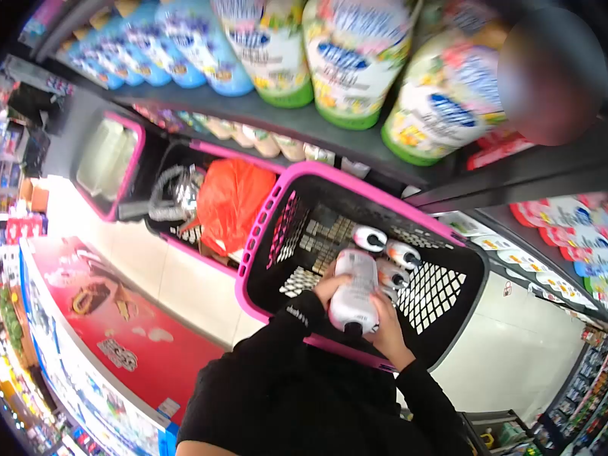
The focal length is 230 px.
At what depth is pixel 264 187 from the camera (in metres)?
0.67

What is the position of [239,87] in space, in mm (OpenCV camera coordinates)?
(-108, -228, 320)

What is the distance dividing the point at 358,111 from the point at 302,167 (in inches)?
9.41

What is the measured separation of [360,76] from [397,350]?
1.472 feet

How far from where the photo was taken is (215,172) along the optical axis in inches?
25.87

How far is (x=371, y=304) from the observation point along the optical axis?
425mm

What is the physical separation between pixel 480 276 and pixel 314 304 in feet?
1.38

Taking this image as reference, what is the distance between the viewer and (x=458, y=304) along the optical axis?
496mm

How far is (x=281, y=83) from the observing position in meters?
0.26

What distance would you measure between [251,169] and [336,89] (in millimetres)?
485

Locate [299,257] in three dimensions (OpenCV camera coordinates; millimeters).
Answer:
(-20, 115, 922)

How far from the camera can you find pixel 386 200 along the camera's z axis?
0.47 metres

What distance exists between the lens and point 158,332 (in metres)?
0.98

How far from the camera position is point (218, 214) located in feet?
2.08

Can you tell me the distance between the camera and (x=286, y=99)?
1.008 feet

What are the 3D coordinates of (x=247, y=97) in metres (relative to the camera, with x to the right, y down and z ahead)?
(-0.096, -0.217, 0.340)

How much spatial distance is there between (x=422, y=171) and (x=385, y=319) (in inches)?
11.16
